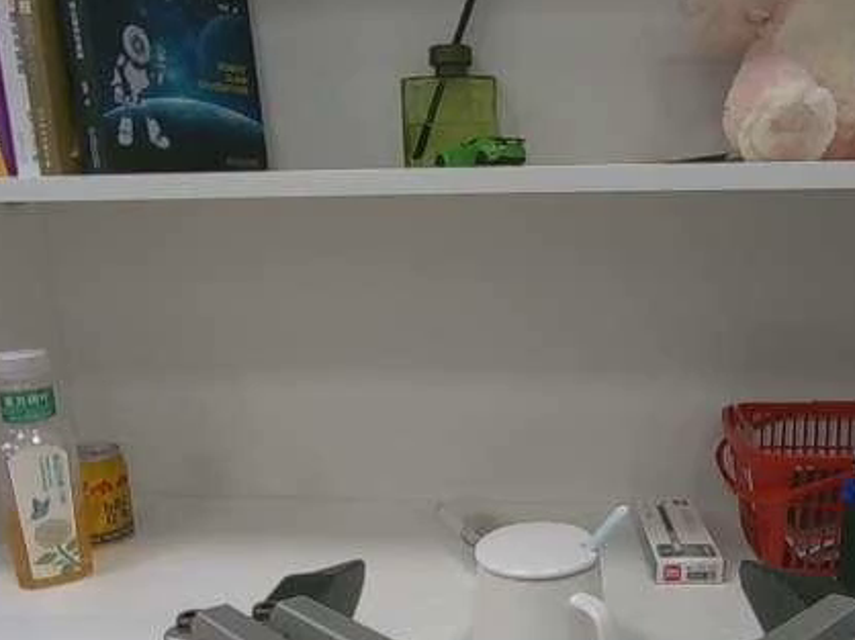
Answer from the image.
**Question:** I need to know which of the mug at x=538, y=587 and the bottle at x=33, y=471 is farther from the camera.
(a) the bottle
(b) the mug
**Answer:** (a) the bottle

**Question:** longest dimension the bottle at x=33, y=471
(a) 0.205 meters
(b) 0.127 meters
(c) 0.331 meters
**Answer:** (a) 0.205 meters

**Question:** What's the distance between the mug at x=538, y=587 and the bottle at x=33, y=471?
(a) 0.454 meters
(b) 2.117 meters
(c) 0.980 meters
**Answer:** (a) 0.454 meters

